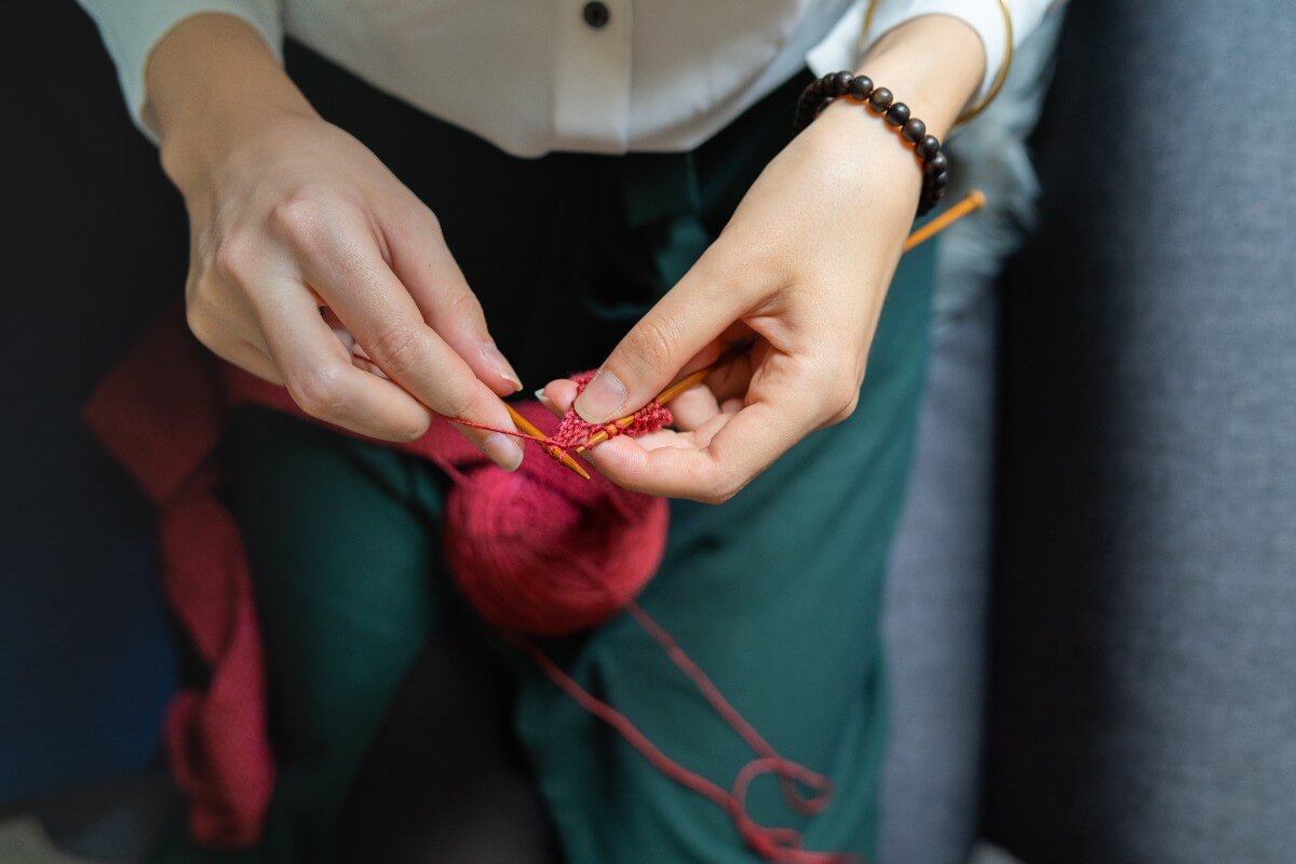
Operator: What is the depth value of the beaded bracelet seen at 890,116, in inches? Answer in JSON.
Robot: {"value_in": 15.8}
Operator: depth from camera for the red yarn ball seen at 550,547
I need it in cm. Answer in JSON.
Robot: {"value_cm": 43.7}
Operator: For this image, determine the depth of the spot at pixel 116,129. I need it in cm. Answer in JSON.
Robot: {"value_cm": 40.0}
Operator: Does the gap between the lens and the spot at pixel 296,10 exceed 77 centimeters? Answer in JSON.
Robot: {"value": false}
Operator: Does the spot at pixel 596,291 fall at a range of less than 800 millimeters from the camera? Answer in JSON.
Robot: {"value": true}
